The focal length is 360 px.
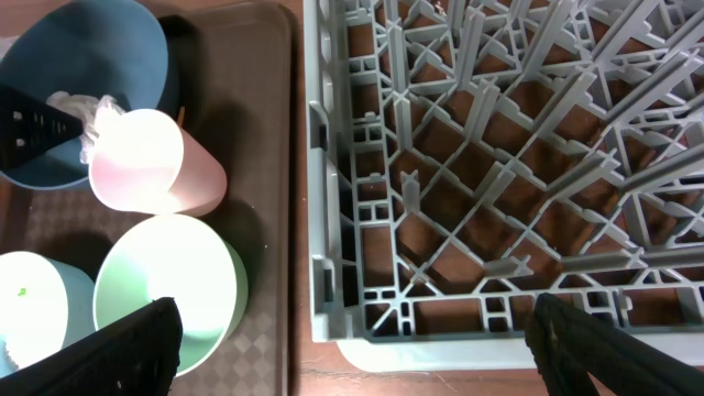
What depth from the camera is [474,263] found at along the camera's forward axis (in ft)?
0.901

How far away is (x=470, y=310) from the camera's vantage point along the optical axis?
0.867 feet

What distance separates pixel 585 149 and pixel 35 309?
49.3 cm

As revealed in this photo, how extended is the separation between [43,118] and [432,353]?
365 mm

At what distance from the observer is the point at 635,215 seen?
9.75 inches

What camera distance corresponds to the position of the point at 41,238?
1.163ft

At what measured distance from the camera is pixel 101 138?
257mm

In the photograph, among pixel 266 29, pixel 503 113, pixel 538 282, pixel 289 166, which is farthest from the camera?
pixel 266 29

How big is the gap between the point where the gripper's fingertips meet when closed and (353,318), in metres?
0.152

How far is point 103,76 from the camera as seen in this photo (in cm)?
38.1

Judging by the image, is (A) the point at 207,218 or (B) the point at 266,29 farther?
(B) the point at 266,29

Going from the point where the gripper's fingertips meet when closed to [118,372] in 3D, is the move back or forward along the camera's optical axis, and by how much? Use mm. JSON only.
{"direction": "back", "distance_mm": 23}

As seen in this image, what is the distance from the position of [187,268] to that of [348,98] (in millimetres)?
200

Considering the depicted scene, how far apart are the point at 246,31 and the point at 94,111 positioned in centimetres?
17.3

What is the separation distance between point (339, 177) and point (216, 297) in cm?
14.9

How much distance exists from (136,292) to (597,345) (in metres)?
0.323

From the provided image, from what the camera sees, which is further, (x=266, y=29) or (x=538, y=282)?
(x=266, y=29)

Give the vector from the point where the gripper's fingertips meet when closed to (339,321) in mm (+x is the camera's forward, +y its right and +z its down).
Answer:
(114, -5, 39)

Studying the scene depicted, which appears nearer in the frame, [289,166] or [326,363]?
[326,363]

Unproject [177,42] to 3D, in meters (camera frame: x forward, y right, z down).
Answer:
(0.382, -0.184, -0.166)

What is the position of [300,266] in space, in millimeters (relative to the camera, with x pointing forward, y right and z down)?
(301, -40, 59)

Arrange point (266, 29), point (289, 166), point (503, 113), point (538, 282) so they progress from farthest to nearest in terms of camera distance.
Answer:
point (266, 29), point (289, 166), point (503, 113), point (538, 282)

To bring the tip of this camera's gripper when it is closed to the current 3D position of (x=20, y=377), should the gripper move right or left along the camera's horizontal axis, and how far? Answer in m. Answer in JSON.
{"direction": "left", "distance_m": 0.053}

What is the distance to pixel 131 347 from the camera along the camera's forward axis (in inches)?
2.96

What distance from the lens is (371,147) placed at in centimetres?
29.9

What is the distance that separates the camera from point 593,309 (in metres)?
0.240

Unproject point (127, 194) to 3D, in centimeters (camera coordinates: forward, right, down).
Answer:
(26.4, -16.5, -0.1)
